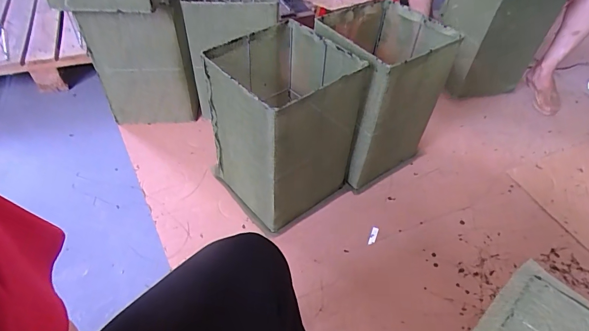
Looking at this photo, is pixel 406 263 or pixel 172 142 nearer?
pixel 406 263

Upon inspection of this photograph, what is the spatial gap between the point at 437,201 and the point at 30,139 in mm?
1340

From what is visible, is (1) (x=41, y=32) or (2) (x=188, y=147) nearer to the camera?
(2) (x=188, y=147)

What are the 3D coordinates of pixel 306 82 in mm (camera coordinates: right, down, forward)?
(33, -238, 1075)

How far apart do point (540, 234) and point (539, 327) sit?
2.272 ft

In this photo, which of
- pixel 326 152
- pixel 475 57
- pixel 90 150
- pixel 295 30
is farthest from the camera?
pixel 475 57

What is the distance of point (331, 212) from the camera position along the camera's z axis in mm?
1039

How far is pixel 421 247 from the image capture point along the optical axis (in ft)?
3.229

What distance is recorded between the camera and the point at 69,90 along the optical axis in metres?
1.362

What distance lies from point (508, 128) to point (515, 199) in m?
0.345

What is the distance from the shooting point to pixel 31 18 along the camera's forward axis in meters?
1.400

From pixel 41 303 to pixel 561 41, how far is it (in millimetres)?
1755

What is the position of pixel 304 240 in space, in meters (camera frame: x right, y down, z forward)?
(0.027, 0.194, 0.976)

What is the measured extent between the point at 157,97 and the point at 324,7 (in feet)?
2.308

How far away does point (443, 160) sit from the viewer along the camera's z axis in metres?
1.223

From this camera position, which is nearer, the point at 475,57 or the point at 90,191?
the point at 90,191

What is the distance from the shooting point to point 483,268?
0.951 m

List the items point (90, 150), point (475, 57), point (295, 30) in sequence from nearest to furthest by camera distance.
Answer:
1. point (295, 30)
2. point (90, 150)
3. point (475, 57)

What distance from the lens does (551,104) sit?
4.737 ft

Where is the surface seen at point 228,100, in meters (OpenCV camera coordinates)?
(-0.141, -0.139, 0.804)

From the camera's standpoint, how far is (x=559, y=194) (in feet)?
3.740

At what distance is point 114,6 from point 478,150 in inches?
46.20

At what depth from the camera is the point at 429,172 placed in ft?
3.880
